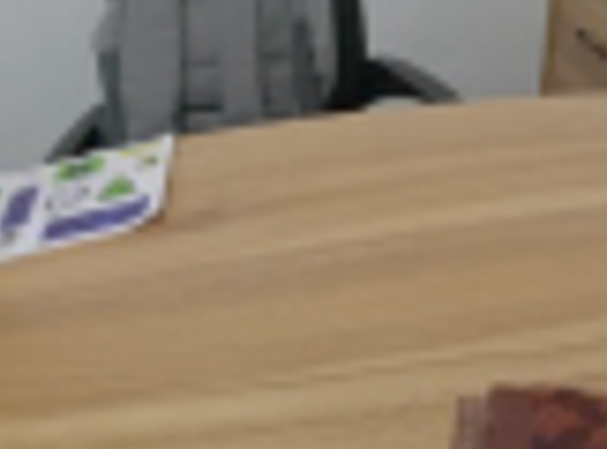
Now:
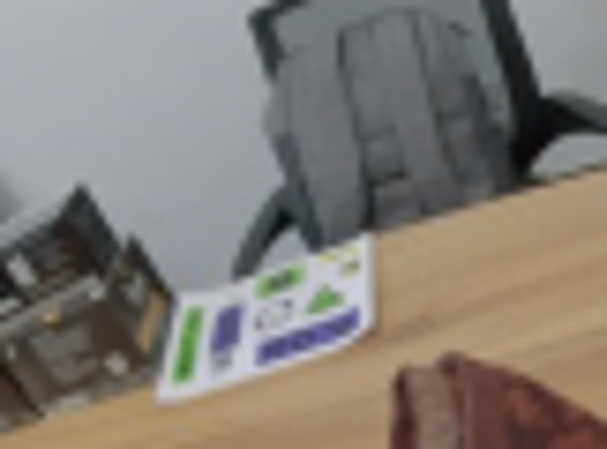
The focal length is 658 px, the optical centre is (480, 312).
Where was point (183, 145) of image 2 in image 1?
[12, 62]
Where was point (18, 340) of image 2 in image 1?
out of view
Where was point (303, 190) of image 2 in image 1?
[117, 109]
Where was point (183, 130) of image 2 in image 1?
[16, 47]
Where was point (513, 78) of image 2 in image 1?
[343, 32]
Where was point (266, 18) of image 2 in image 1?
out of view
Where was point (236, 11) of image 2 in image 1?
out of view
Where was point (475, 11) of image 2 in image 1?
out of view
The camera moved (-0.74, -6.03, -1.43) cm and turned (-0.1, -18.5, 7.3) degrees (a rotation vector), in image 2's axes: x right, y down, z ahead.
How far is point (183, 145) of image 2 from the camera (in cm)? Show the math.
In image 1: (12, 62)
Lens distortion: too large to triangulate
Depth ≈ 150.4 cm
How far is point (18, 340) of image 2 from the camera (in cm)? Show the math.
In image 1: out of view, so can't triangulate
Depth ≈ 45.1 cm
